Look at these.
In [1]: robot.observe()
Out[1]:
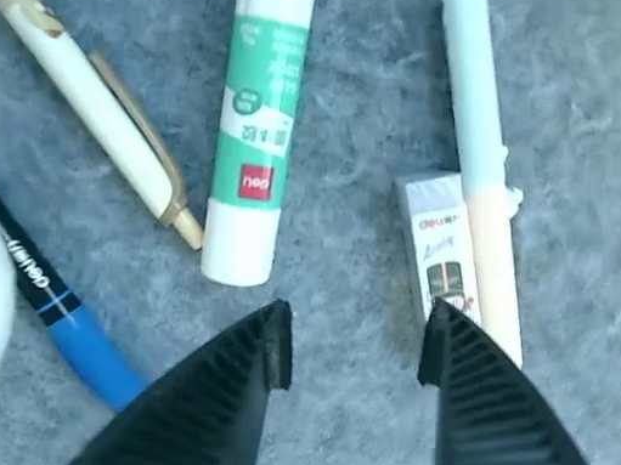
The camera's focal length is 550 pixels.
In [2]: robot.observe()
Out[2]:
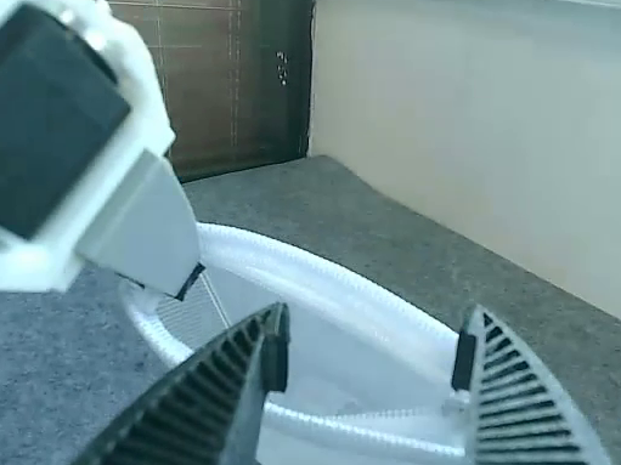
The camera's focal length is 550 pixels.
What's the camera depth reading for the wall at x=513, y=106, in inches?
~17.9 inches
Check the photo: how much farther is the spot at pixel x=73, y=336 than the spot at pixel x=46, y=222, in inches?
~11.1 inches
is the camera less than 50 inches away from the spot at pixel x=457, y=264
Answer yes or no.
Yes
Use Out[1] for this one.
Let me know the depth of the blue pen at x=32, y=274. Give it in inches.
~6.2 inches
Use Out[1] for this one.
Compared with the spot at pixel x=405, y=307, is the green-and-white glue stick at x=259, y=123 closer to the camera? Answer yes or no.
Yes
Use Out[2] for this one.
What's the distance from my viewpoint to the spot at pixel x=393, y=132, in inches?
~23.0 inches
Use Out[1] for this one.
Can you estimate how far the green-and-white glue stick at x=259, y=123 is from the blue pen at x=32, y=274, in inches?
~3.1 inches
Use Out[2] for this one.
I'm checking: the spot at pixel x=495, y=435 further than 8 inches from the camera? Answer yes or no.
No
